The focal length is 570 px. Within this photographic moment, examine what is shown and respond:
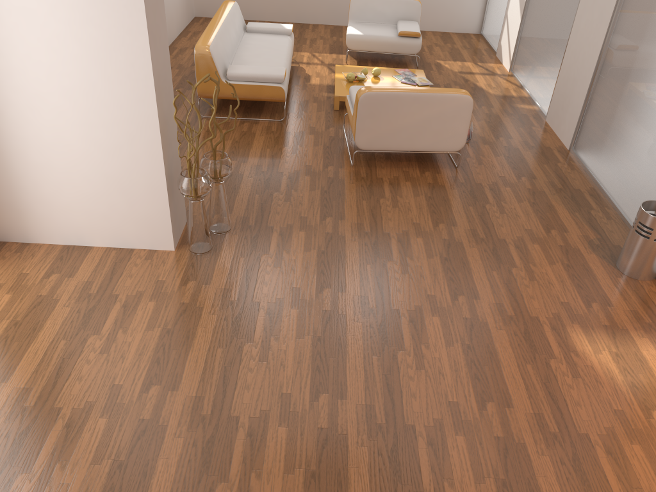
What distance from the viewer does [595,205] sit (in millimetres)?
4387

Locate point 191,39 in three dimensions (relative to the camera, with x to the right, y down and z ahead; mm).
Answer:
(-1794, -2722, 7485)

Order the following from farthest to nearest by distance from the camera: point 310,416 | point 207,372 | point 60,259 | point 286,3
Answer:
point 286,3 → point 60,259 → point 207,372 → point 310,416

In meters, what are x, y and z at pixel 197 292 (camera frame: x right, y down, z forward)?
(-0.75, 0.27, 3.28)

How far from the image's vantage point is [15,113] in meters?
3.10

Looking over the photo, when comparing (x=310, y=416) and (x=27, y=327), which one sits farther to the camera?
(x=27, y=327)

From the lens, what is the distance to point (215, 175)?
3504 millimetres

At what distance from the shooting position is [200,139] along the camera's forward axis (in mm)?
4979

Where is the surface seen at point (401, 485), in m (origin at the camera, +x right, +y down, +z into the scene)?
(0.31, 0.99, 2.34)

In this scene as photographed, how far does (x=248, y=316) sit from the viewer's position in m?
3.14

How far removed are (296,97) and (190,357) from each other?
12.4 ft

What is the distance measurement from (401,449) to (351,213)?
1973 mm

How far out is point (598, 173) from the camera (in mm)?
4656

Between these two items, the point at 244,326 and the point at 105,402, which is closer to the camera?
the point at 105,402

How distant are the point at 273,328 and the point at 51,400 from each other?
3.64 feet

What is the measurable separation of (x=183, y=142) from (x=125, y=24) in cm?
211

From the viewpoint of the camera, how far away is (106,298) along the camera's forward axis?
319 centimetres

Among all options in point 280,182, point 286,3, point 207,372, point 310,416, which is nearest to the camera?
point 310,416

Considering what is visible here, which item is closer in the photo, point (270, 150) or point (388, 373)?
point (388, 373)

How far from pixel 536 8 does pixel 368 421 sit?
5458 mm

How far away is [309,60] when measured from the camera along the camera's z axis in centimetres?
701

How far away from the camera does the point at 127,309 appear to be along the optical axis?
3.13 m

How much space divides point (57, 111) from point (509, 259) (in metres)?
2.86
